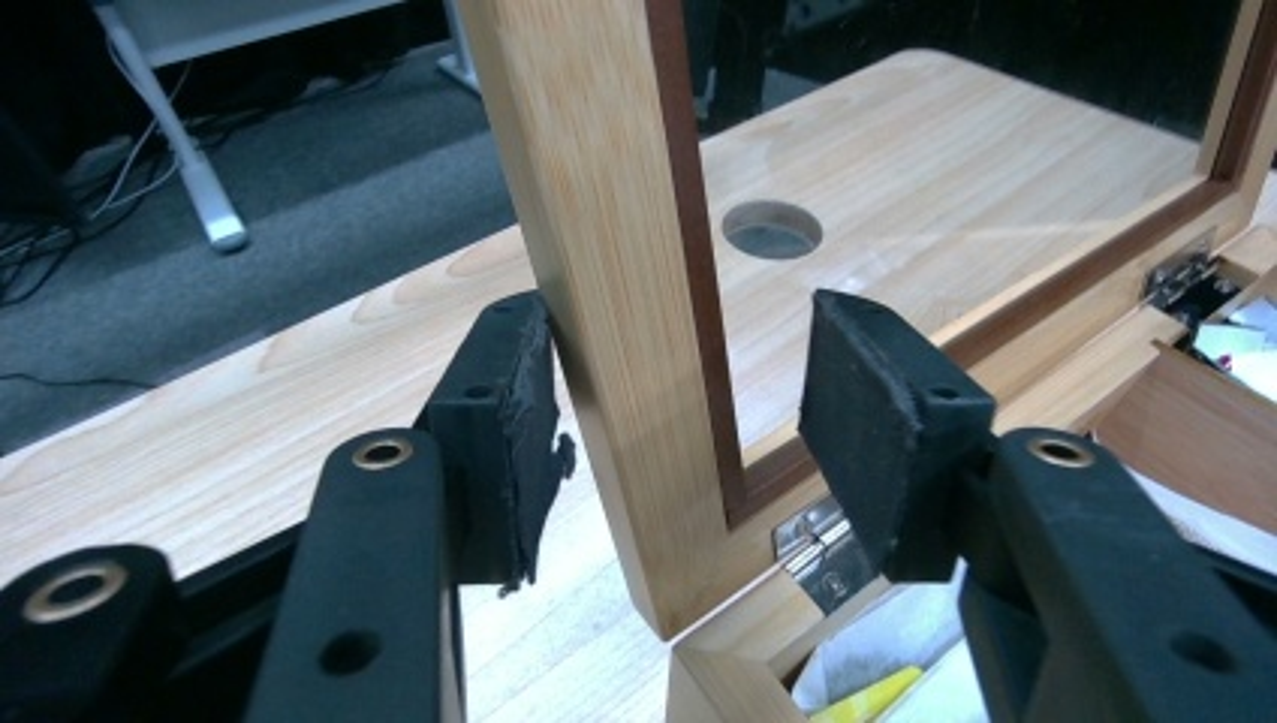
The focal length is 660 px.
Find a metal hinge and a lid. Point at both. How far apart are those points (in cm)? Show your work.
Metal hinge: pixel (823, 555), depth ≈ 13.1 cm
Lid: pixel (986, 203), depth ≈ 33.6 cm
Gap across the image ≈ 18.7 cm
Depth gap = 33.6 − 13.1 = 20.5 cm
Total distance = √(gap across the image² + depth gap²) = √(18.7² + 20.5²) = 27.7 cm
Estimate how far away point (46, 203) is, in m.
1.23
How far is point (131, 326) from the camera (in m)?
1.23
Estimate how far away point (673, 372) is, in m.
0.09
